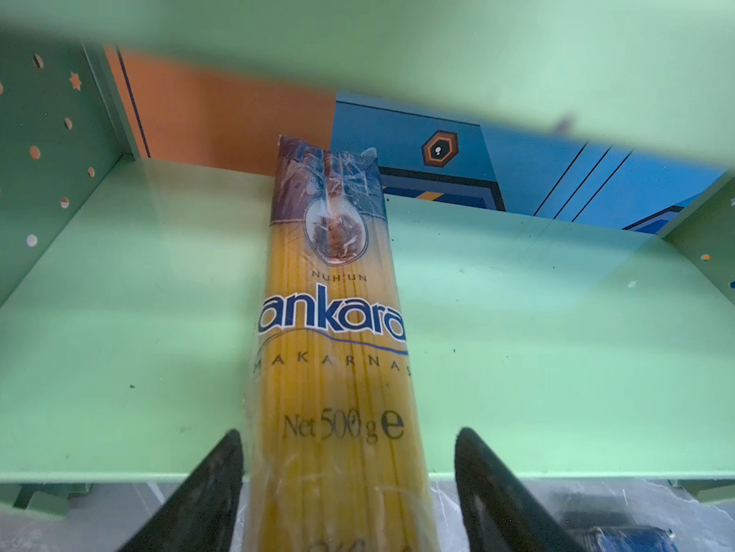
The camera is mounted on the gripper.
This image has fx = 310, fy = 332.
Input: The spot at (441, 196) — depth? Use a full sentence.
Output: The spot at (441, 196) has a depth from the camera of 43.4 centimeters.
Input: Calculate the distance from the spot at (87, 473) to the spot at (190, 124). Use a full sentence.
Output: The spot at (87, 473) and the spot at (190, 124) are 31.8 centimeters apart.
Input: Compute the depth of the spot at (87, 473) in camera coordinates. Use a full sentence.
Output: Along the camera's viewing axis, the spot at (87, 473) is 11.1 centimeters out.
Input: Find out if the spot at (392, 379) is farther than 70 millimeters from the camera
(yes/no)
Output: yes
